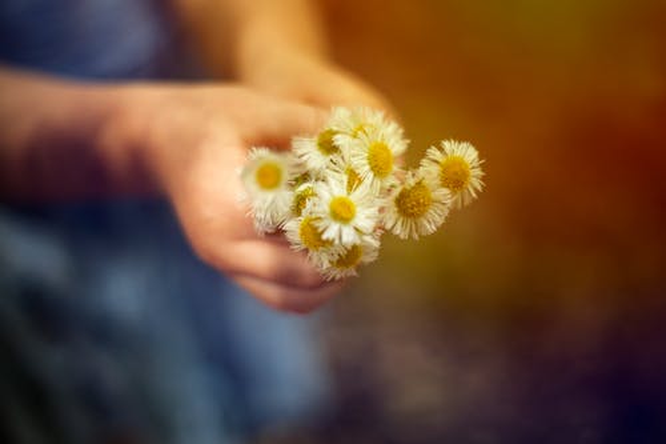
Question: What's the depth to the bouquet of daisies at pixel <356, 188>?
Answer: About 37.9 cm.

